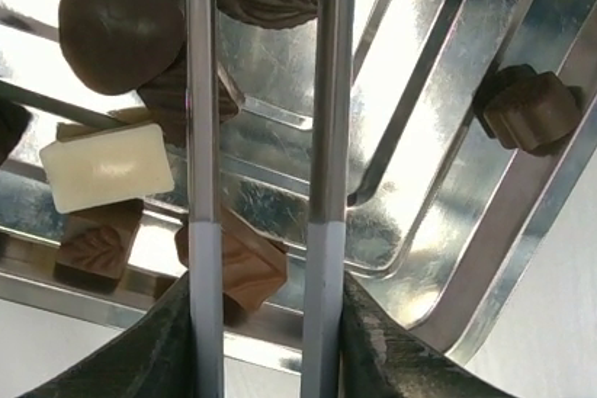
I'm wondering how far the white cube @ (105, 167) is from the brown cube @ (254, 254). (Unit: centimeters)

Roughly 5.5 centimetres

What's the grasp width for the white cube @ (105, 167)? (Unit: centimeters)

Roughly 2.1 centimetres

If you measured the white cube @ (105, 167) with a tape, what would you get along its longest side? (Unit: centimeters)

Roughly 3.5 centimetres

